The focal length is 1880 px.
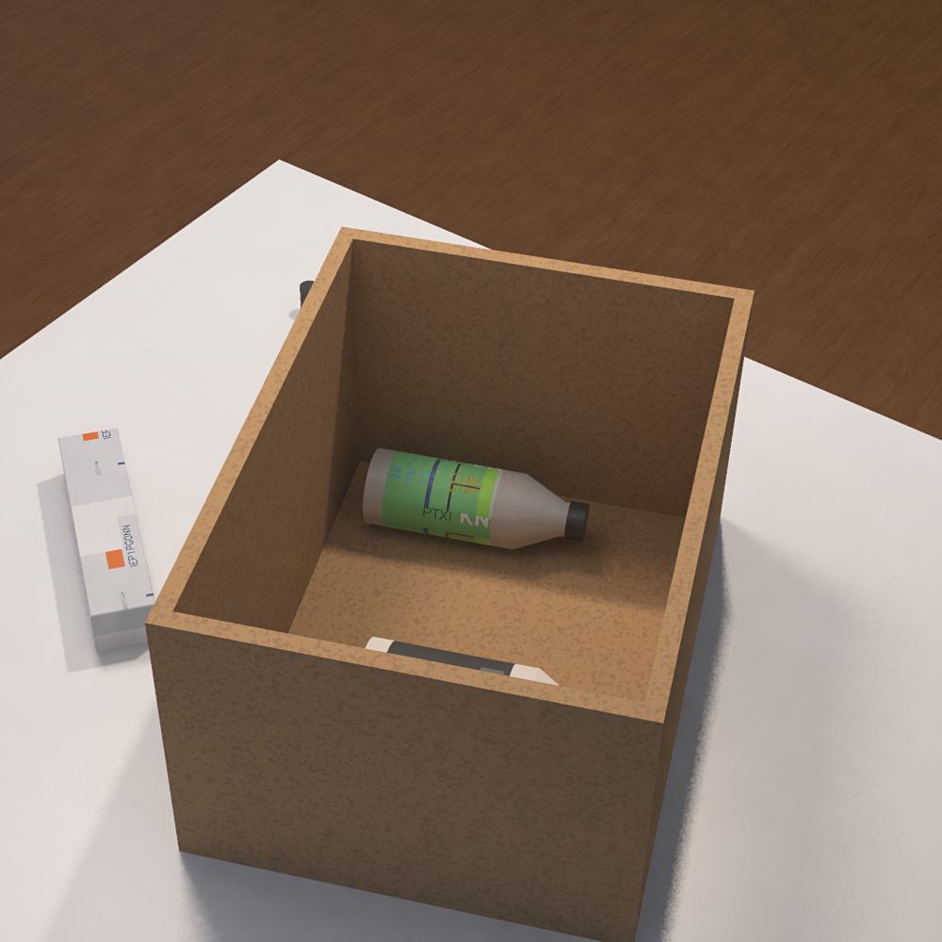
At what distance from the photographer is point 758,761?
4.228 ft

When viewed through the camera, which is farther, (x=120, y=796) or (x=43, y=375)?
(x=43, y=375)

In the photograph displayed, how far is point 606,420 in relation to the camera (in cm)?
141.1

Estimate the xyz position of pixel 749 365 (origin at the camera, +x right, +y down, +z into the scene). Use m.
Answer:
(0.237, -0.090, 1.600)

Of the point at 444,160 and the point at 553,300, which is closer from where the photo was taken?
the point at 553,300

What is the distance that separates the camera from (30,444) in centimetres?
151.2

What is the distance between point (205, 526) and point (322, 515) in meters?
0.28

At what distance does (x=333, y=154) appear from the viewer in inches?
128.30

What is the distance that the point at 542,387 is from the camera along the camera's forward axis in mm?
1404

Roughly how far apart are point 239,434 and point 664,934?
0.41 meters

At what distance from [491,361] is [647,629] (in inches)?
9.02

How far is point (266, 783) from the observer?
1153 mm

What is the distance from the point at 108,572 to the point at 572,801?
43.1cm

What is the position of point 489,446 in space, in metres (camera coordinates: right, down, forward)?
(0.014, -0.019, 1.457)

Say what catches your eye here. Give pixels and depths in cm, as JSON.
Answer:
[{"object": "bottle", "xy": [466, 502], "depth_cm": 139.6}]

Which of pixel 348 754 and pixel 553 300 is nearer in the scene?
pixel 348 754

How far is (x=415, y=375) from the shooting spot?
142.5cm

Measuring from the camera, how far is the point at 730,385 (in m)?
1.24
